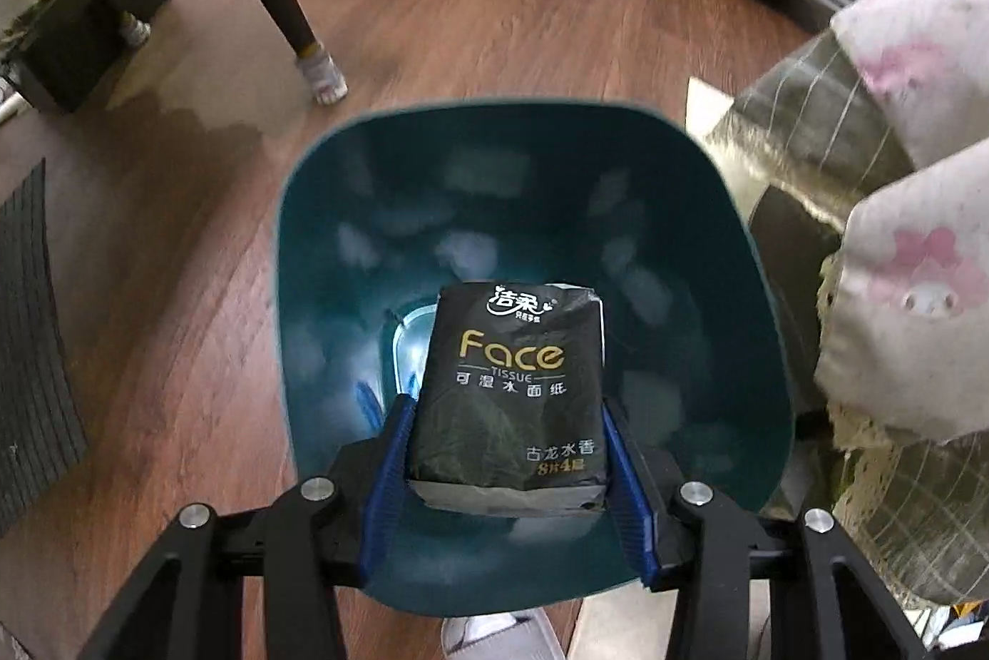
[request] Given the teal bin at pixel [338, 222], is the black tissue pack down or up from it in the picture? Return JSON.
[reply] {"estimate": "down"}
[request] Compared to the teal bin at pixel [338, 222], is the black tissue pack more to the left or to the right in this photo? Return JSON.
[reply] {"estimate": "right"}
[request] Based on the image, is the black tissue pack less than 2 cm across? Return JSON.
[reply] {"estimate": false}
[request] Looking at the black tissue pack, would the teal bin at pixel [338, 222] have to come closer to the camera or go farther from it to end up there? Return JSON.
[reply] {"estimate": "closer"}
